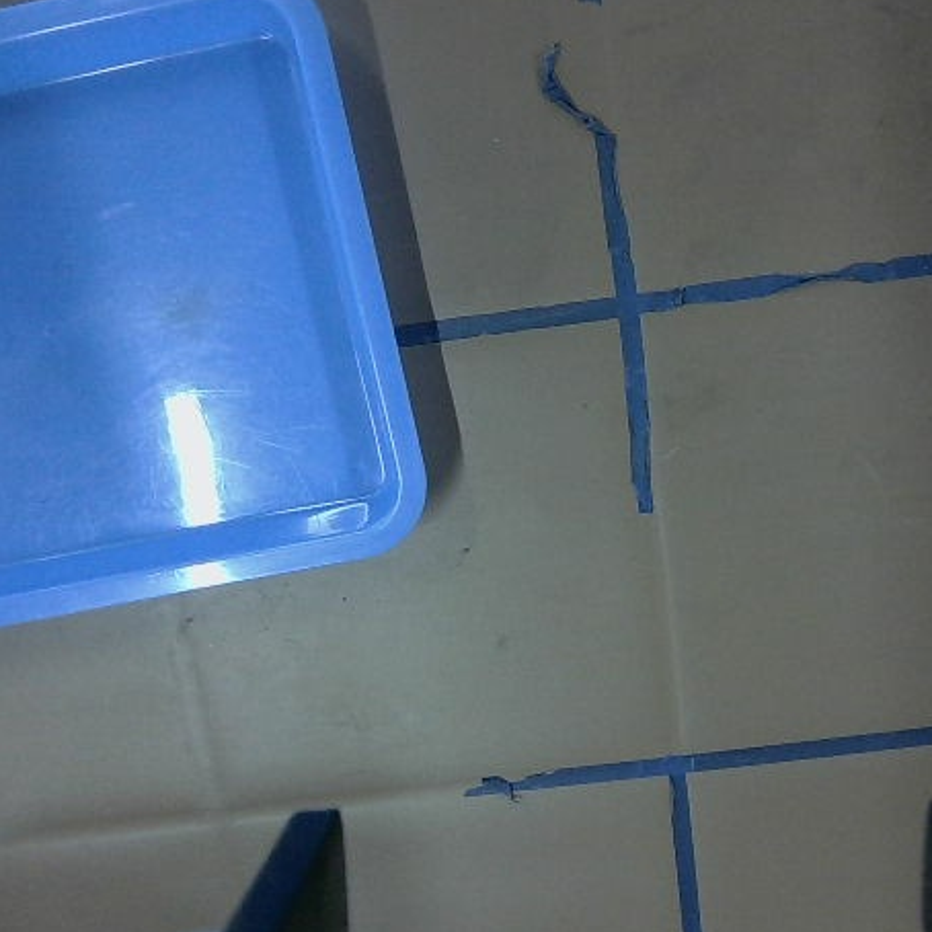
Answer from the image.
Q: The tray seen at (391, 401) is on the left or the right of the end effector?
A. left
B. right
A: A
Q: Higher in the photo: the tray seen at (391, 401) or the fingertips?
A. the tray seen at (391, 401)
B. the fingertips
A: A
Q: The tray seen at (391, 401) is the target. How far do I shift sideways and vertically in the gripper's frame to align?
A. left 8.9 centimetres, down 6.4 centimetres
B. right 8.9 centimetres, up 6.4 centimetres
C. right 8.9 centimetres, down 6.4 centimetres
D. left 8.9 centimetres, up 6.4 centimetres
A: D
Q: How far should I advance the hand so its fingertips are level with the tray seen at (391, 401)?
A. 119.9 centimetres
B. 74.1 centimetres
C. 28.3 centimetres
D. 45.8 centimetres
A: C
